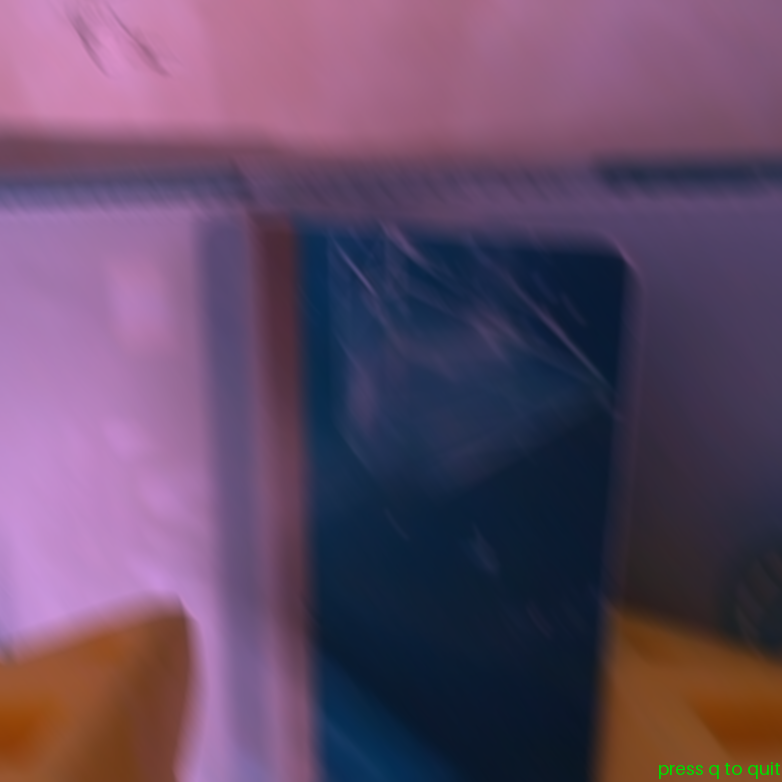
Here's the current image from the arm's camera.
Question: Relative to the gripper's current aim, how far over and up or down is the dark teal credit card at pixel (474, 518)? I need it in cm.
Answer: right 1.0 cm, up 2.2 cm

